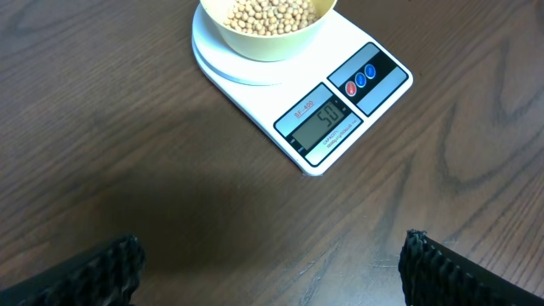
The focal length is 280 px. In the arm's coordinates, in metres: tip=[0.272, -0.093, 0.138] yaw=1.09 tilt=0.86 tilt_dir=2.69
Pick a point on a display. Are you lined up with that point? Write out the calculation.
Display: pixel (318, 126)
Spot straight below the gripper: (277, 262)
Gap right in the picture: about 0.037 m
Gap up in the picture: about 0.115 m
Picture right, in the arm's axes = (cos(yaw), sin(yaw)) = (cos(1.09), sin(1.09)) = (0.462, 0.887)
Picture up, in the arm's axes = (-sin(yaw), cos(yaw)) = (-0.887, 0.462)
Move = gap right * picture right + gap up * picture up = 0.037 * (0.462, 0.887) + 0.115 * (-0.887, 0.462) = (-0.085, 0.086) m
Target = tip + move = (0.272, -0.093) + (-0.085, 0.086) = (0.187, -0.007) m
Distance to move = sqrt((-0.085)^2 + 0.086^2) = 0.121 m
Lined up (within 0.02 m)? 0.121 >= 0.02, so no
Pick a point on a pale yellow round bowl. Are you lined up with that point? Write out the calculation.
Pale yellow round bowl: pixel (274, 48)
Spot straight below the gripper: (277, 262)
Gap right in the picture: about -0.001 m
Gap up in the picture: about 0.161 m
Picture right, in the arm's axes = (cos(yaw), sin(yaw)) = (cos(1.09), sin(1.09)) = (0.462, 0.887)
Picture up, in the arm's axes = (-sin(yaw), cos(yaw)) = (-0.887, 0.462)
Move = gap right * picture right + gap up * picture up = -0.001 * (0.462, 0.887) + 0.161 * (-0.887, 0.462) = (-0.143, 0.073) m
Target = tip + move = (0.272, -0.093) + (-0.143, 0.073) = (0.129, -0.020) m
Distance to move = sqrt((-0.143)^2 + 0.073^2) = 0.161 m
Lined up (within 0.02 m)? 0.161 >= 0.02, so no
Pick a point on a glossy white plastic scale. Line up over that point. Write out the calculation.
Glossy white plastic scale: pixel (265, 86)
Spot straight below the gripper: (277, 262)
Gap right in the picture: about -0.012 m
Gap up in the picture: about 0.154 m
Picture right, in the arm's axes = (cos(yaw), sin(yaw)) = (cos(1.09), sin(1.09)) = (0.462, 0.887)
Picture up, in the arm's axes = (-sin(yaw), cos(yaw)) = (-0.887, 0.462)
Move = gap right * picture right + gap up * picture up = -0.012 * (0.462, 0.887) + 0.154 * (-0.887, 0.462) = (-0.142, 0.061) m
Target = tip + move = (0.272, -0.093) + (-0.142, 0.061) = (0.130, -0.032) m
Distance to move = sqrt((-0.142)^2 + 0.061^2) = 0.155 m
Already lined up (within 0.02 m)? 0.155 >= 0.02, so no
